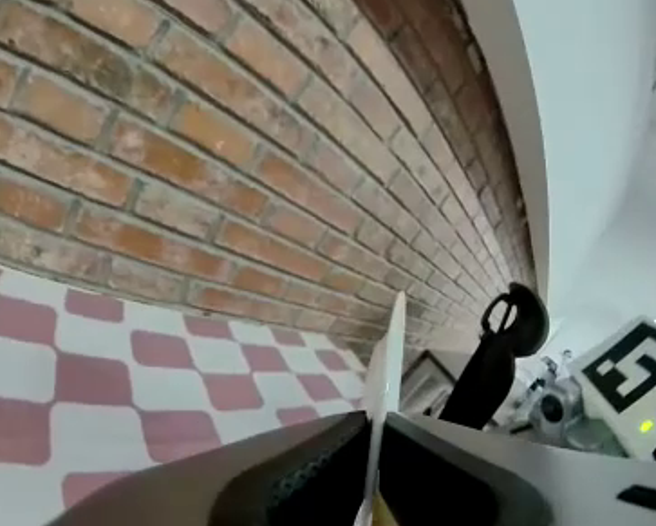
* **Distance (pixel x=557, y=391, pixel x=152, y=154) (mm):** 456
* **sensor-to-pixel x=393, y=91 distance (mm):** 413
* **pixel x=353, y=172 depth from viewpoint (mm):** 470
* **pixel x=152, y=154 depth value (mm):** 310
